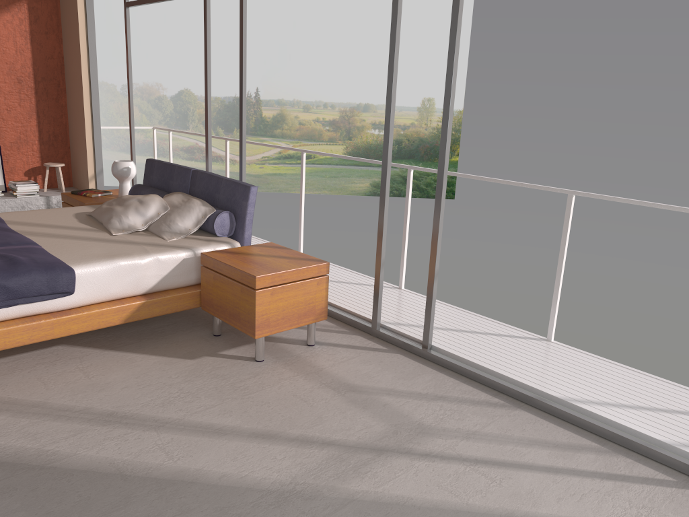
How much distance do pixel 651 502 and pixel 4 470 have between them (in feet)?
8.91

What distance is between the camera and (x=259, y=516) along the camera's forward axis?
2302 mm

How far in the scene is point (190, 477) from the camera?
2.51 meters

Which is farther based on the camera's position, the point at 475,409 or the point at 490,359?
the point at 490,359

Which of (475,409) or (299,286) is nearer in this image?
(475,409)

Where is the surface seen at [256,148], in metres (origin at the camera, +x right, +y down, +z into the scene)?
(-3.53, -4.42, 23.98)

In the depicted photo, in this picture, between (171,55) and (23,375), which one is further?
(171,55)

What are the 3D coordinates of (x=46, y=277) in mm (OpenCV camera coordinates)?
(-1645, 106, 3290)

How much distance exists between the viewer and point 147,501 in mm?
2354

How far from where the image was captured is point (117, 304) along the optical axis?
3591 mm

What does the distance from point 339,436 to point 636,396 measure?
5.49 ft

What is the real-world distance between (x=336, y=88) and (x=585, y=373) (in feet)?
70.2

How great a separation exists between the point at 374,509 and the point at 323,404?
851mm

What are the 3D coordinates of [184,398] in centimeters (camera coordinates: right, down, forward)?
(-85, 74, 316)

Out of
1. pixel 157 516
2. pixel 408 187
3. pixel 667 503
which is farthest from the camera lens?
pixel 408 187

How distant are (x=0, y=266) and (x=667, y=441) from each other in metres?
3.52

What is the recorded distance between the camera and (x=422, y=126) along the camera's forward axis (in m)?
24.1

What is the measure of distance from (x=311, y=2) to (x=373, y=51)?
2.96 metres

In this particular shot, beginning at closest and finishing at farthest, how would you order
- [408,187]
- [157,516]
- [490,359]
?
[157,516] → [490,359] → [408,187]

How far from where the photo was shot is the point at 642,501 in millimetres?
2504

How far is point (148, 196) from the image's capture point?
4.47 metres

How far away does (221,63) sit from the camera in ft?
75.7

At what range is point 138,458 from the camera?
2.62 m
